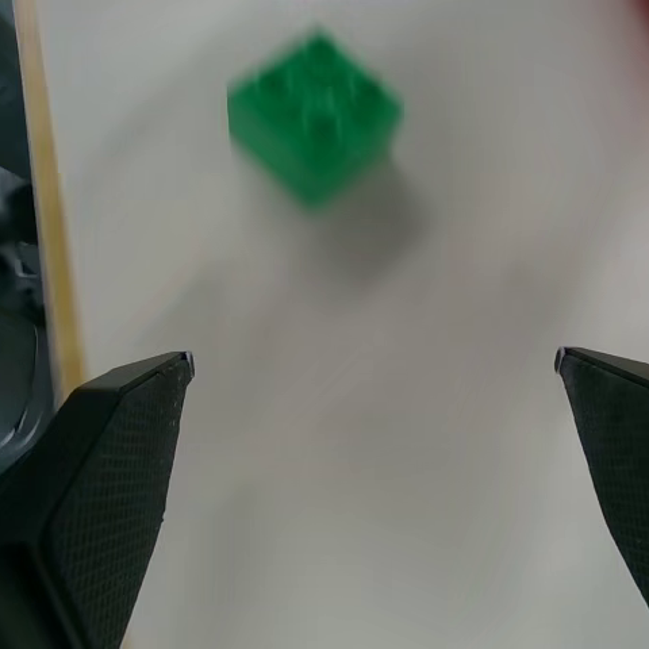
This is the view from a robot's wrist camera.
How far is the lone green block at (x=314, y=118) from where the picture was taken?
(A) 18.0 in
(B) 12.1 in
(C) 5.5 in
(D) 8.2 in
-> C
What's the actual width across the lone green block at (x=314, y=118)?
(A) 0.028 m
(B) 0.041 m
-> B
